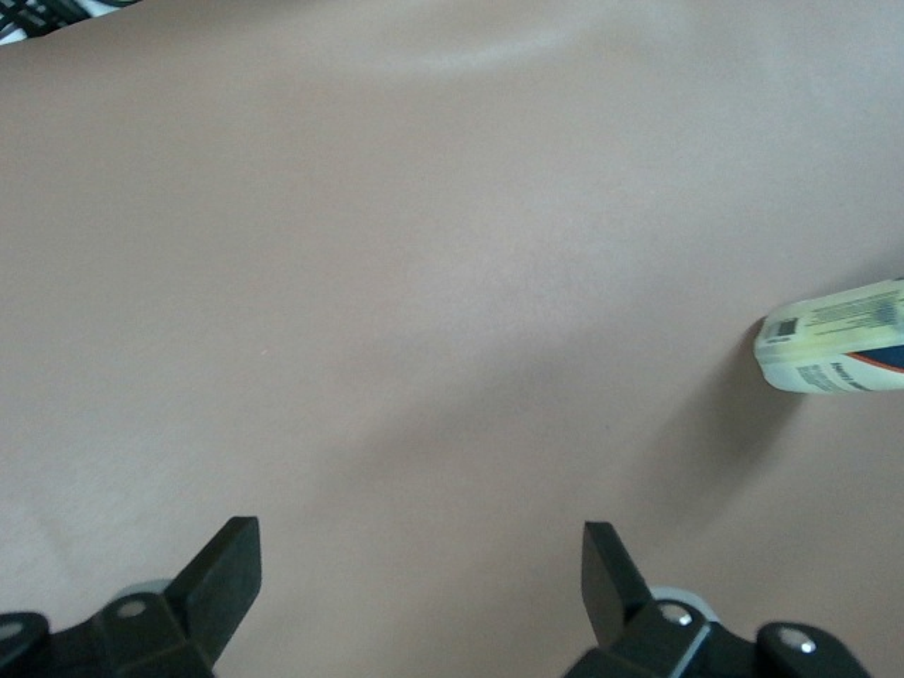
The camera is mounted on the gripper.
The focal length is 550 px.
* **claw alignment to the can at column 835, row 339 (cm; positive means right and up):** +27.6, +4.7
